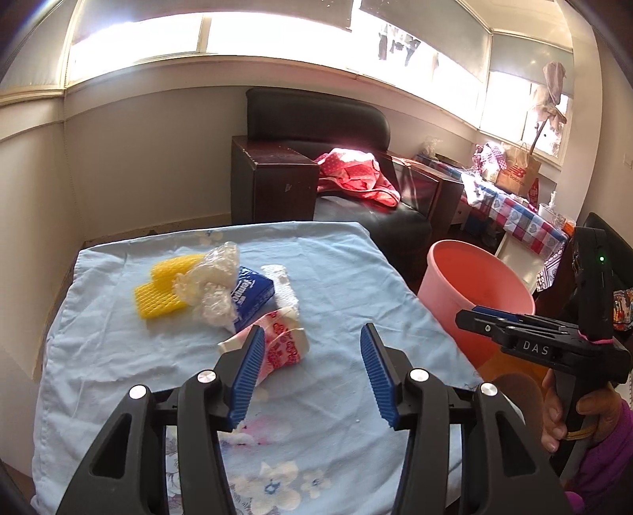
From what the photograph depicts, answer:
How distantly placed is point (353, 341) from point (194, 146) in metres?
1.20

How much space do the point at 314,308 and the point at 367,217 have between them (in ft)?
2.05

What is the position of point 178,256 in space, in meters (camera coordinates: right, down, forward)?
(-0.208, -0.019, 0.332)

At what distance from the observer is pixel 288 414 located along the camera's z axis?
7.23 inches

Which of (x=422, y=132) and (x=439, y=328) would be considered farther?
(x=422, y=132)

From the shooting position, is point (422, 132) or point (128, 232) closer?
point (128, 232)

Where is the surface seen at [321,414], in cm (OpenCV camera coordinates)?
(0.6, 12.8, 18.7)

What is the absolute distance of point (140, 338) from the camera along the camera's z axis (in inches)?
8.38

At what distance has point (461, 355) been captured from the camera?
239mm

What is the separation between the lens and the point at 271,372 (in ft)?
0.71

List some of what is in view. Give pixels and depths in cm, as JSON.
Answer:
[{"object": "light-blue cloth", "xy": [340, 262], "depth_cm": 37.9}, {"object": "crumpled pink-patterned paper cup", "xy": [283, 343], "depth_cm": 21.6}, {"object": "blue tissue pack", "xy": [253, 291], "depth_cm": 26.0}, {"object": "white foam strip", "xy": [283, 287], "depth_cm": 30.0}]

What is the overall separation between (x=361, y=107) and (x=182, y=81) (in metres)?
0.95

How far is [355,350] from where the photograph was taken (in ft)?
0.82

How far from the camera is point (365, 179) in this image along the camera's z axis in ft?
3.32

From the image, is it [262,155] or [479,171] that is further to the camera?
[479,171]

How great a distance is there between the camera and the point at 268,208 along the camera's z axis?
642 millimetres

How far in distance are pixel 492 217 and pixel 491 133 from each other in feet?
3.77

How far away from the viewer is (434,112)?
141.9 centimetres
